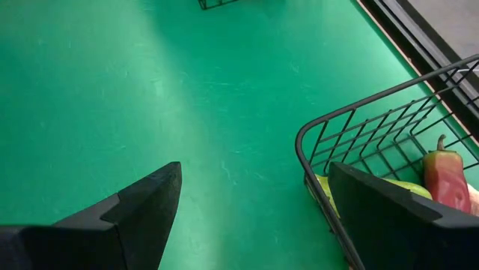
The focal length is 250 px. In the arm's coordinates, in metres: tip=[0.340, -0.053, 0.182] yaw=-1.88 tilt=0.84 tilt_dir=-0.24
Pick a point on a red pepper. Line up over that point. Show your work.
Red pepper: pixel (446, 184)
Going straight down, the gripper lands at: (259, 226)
Offset right in the image: about 0.191 m
Offset up in the image: about 0.036 m
Image right, in the arm's axes = (cos(yaw), sin(yaw)) = (cos(-1.88), sin(-1.88)) = (-0.304, -0.953)
Image up, in the arm's axes = (-sin(yaw), cos(yaw)) = (0.953, -0.304)
Move = offset right * image right + offset up * image up = 0.191 * (-0.304, -0.953) + 0.036 * (0.953, -0.304) = (-0.024, -0.193) m
Target = tip + move = (0.340, -0.053) + (-0.024, -0.193) = (0.316, -0.246) m
Length of the move = sqrt((-0.024)^2 + (-0.193)^2) = 0.194 m
Lined up before moving (within 0.02 m)? 0.194 >= 0.02, so no
